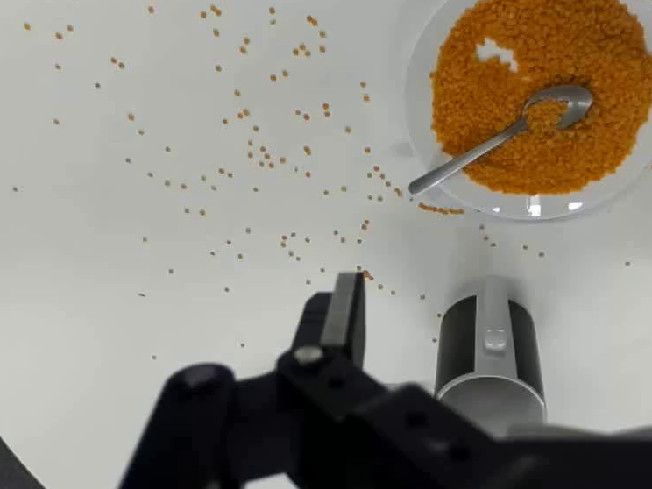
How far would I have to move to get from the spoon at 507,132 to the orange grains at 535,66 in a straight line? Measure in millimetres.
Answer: 50 millimetres.
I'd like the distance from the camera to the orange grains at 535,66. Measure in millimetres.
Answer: 386 millimetres.
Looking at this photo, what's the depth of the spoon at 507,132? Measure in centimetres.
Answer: 41.2 centimetres.
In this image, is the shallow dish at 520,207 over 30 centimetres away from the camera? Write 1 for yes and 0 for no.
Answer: 1
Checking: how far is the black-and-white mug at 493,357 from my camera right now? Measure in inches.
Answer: 17.4 inches.
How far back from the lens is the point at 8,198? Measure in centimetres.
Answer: 55.9 centimetres.
